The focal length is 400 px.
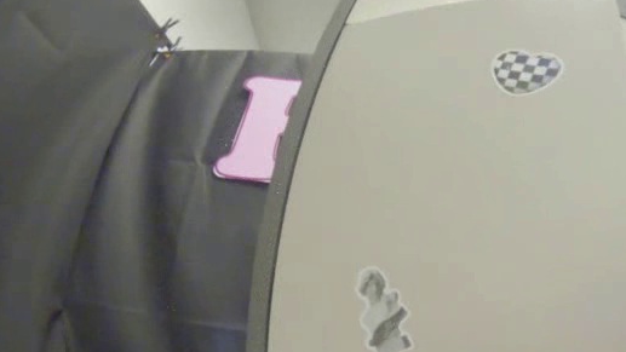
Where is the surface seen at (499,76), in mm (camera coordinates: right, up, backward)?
(80, 56, -159)

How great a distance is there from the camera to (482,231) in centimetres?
13.7

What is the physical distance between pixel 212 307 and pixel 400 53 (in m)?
0.450

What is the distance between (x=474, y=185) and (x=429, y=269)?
0.043 m

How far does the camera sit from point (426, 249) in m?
0.147

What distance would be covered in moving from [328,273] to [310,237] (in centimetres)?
2.1

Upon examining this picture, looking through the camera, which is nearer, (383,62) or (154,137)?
(383,62)

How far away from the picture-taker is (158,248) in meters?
0.535

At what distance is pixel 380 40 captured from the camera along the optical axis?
0.205 m

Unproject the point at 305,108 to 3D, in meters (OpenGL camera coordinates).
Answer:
(-0.006, 0.041, -0.206)

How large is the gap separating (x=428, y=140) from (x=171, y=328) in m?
0.495

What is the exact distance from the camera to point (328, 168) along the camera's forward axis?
0.604ft

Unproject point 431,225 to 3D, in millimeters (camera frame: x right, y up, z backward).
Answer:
(48, -23, -149)

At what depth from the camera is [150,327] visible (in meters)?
0.503

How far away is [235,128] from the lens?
58.9 centimetres

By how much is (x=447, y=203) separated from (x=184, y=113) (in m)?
0.552

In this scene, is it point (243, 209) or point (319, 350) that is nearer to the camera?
point (319, 350)

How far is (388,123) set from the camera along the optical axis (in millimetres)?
178

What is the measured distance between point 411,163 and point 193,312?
0.455 m

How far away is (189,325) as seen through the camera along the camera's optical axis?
0.498 meters

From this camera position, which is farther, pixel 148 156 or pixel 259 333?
pixel 148 156
